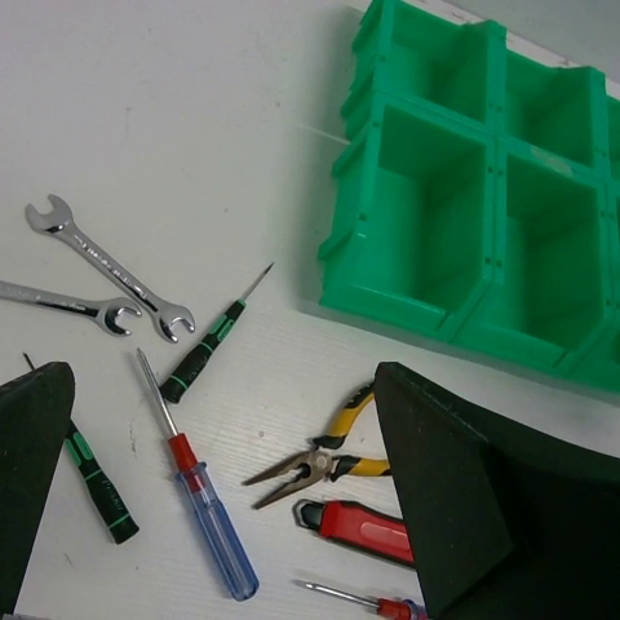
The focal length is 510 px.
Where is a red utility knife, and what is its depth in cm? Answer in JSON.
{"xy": [349, 523], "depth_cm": 36.6}
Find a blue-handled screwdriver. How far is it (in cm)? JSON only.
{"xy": [229, 552], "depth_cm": 34.2}
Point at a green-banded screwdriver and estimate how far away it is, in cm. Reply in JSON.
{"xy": [194, 362], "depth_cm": 37.0}
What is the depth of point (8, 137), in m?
0.40
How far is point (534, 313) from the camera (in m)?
0.48
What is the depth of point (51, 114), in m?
0.41
